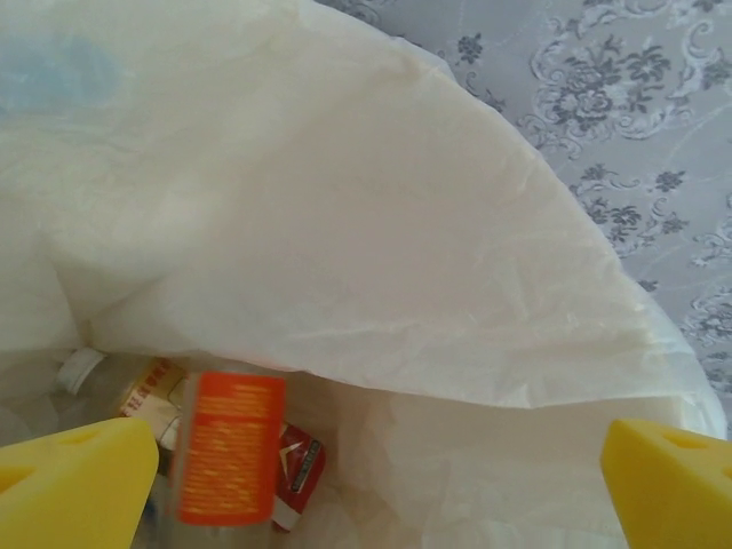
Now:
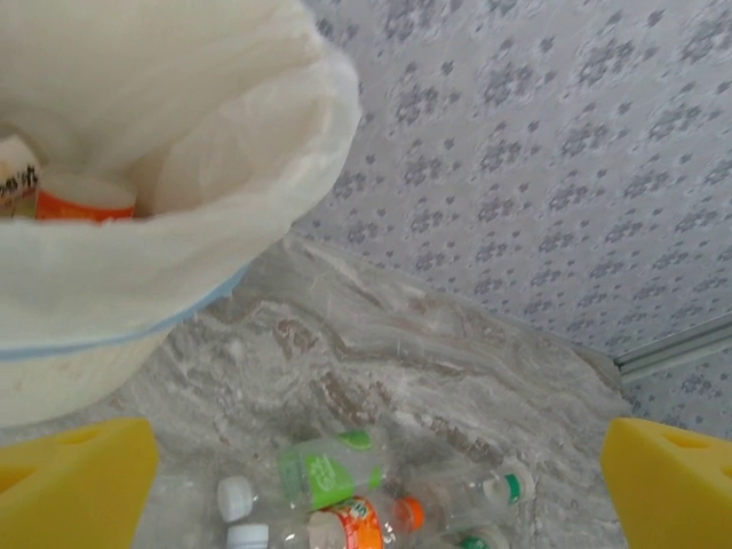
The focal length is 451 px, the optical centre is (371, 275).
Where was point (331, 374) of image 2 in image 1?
out of view
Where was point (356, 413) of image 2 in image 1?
out of view
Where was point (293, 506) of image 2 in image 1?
out of view
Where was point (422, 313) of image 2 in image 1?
hidden
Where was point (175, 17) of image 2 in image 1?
[416, 279]
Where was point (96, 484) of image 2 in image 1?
on the gripper
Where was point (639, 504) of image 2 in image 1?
on the gripper
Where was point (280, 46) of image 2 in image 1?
[602, 412]
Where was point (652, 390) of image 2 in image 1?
out of view
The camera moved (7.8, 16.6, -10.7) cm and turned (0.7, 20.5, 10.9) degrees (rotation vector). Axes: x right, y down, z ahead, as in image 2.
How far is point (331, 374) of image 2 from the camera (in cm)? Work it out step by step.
In image 1: out of view, so can't triangulate
Depth by eye ≈ 50.7 cm
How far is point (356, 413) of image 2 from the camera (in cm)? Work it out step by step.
In image 1: out of view, so can't triangulate
Depth by eye ≈ 50.1 cm
